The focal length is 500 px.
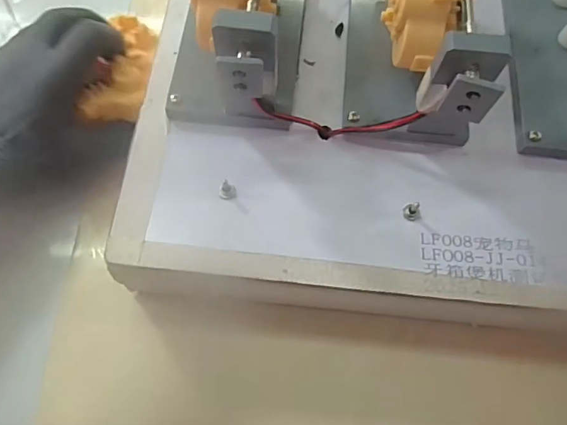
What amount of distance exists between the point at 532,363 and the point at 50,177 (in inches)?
12.26

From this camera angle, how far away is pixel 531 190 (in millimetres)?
268

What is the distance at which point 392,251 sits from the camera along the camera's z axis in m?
0.26

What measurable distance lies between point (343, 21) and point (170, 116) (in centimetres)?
12.3

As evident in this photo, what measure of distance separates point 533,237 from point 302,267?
121mm

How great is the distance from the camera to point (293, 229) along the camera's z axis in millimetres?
262

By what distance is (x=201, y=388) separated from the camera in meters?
0.32

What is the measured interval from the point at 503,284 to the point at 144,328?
0.21 m

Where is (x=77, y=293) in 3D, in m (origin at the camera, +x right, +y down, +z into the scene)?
(-0.125, 0.048, 0.315)

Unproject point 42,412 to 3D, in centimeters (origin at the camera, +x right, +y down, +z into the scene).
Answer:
(-13.5, 11.0, 30.0)

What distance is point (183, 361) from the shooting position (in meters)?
0.32

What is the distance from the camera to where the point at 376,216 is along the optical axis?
10.41 inches

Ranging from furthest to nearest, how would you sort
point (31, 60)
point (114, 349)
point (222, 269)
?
point (114, 349), point (31, 60), point (222, 269)

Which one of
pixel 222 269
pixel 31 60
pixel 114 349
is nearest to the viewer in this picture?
pixel 222 269

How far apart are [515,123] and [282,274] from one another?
0.517 feet

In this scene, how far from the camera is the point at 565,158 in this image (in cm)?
27.0

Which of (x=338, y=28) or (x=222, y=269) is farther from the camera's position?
(x=338, y=28)

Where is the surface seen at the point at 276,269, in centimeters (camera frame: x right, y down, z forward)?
(-0.3, 2.7, 25.7)

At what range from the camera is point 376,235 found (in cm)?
26.1

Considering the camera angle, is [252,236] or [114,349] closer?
[252,236]

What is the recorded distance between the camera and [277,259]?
0.846ft

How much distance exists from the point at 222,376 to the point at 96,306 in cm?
8.7

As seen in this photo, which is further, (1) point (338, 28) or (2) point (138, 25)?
(2) point (138, 25)
